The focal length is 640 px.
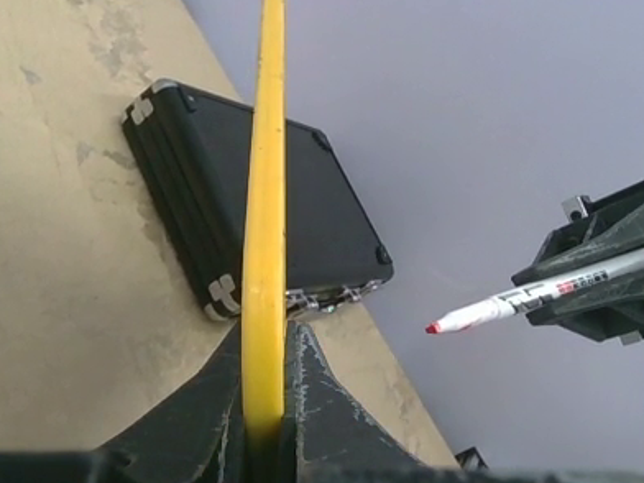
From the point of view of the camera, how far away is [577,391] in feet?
2.404

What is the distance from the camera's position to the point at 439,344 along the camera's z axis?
785 millimetres

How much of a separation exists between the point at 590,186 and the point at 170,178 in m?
0.455

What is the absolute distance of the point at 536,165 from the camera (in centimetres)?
72.0

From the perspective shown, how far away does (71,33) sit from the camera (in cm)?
57.1

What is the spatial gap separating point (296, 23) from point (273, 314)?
0.764 meters

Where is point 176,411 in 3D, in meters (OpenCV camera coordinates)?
(-0.021, 0.024, 0.090)

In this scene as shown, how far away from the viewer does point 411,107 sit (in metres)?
0.766

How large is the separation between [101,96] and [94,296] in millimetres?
216

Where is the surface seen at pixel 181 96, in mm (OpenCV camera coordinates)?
(-118, -122, 536)

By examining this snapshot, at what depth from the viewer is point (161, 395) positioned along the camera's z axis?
430 mm

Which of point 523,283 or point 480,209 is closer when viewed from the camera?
point 523,283

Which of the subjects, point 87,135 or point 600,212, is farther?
point 87,135

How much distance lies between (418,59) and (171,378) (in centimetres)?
49.1

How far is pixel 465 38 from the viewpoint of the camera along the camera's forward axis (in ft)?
2.407

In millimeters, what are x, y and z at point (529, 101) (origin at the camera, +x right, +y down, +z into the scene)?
(232, -157, 715)

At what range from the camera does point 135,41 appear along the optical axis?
66.0 centimetres

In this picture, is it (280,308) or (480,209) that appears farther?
(480,209)

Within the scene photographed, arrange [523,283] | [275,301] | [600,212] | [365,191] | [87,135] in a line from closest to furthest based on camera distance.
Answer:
[275,301] → [523,283] → [600,212] → [87,135] → [365,191]

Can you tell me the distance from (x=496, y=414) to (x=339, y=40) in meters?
0.494

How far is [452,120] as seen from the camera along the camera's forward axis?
74.9 cm

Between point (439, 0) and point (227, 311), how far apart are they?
46.1cm

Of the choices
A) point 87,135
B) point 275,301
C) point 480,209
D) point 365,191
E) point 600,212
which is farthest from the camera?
point 365,191
